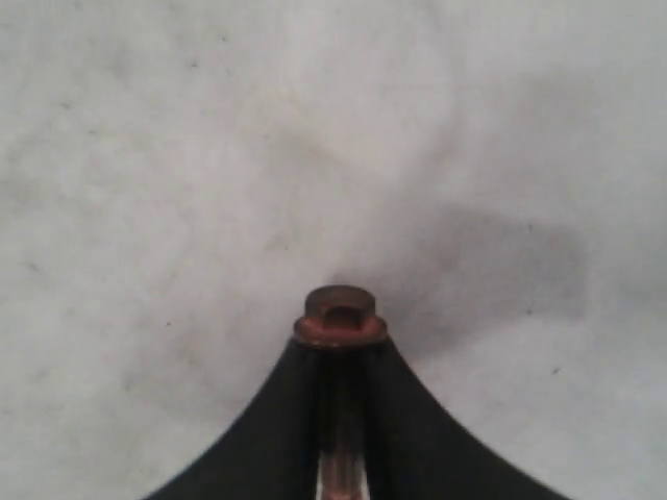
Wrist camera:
**Question:** What distance separates the rusty bolt located at (341, 310) from the camera in mm?
**Answer:** 108

**Question:** Depth reading at the spot at pixel (161, 380) in mm?
**Answer:** 120

**Question:** How long would a straight line from the rusty bolt located at (341, 310) to the spot at pixel (423, 395) be in mm?
**Answer:** 27

**Question:** In the actual world, the spot at pixel (462, 408) is how far from the spot at pixel (597, 252) in mm?
**Answer:** 50

**Question:** Tell me how far into the scene the spot at pixel (462, 408) sits, measured from the camera. I need it in mm.
**Answer:** 127

**Question:** The spot at pixel (423, 395) is it farther from camera than the spot at pixel (249, 342)? Return a boolean.
**Answer:** false

